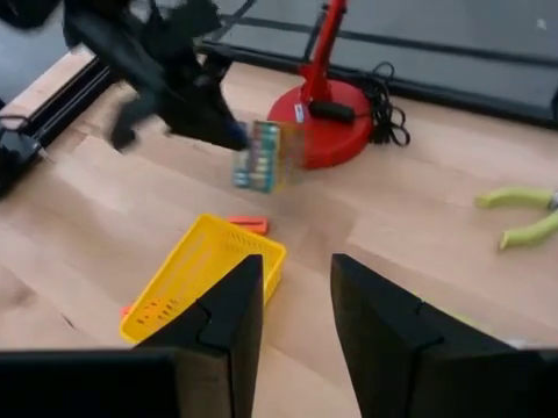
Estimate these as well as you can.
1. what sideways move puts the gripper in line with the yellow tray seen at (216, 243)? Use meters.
Maybe 0.069 meters left.
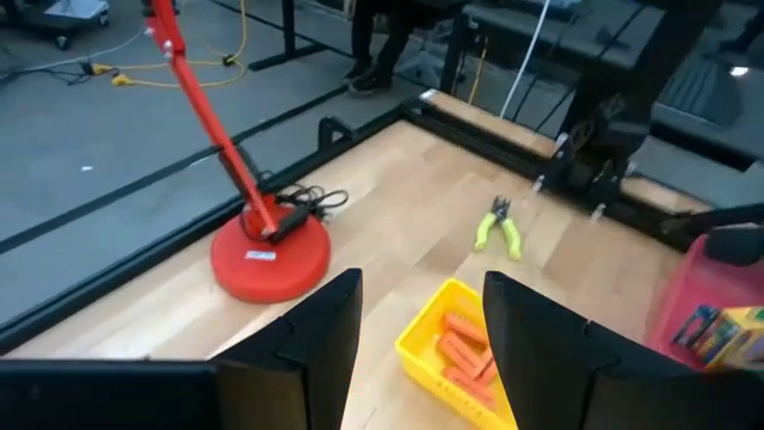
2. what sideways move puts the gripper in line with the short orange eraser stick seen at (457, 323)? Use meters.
Maybe 0.071 meters right.
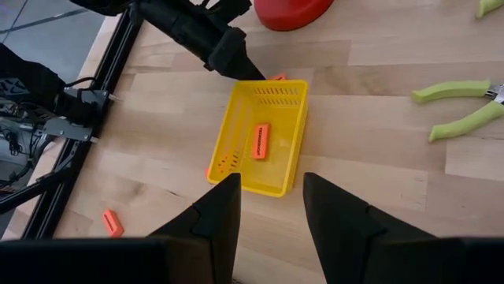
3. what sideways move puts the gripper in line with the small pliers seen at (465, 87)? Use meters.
Maybe 0.229 meters right.
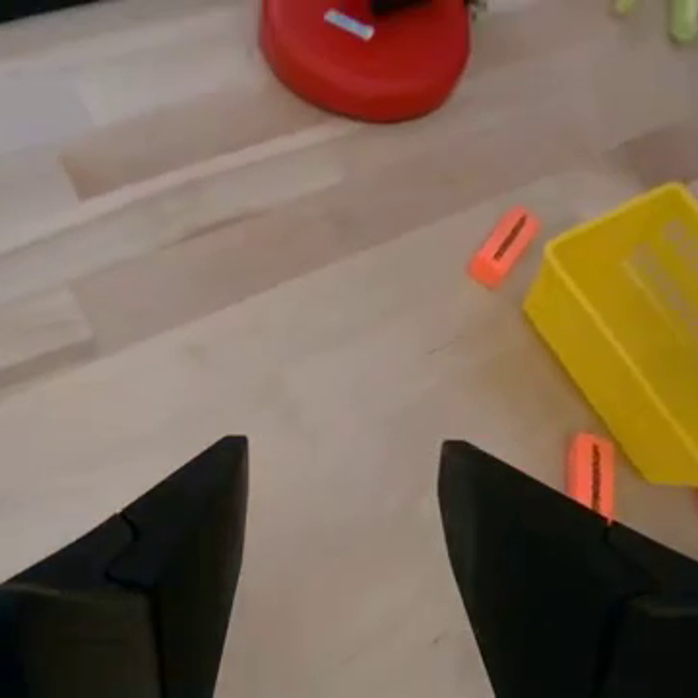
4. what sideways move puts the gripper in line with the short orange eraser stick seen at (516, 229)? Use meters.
Maybe 0.137 meters right.
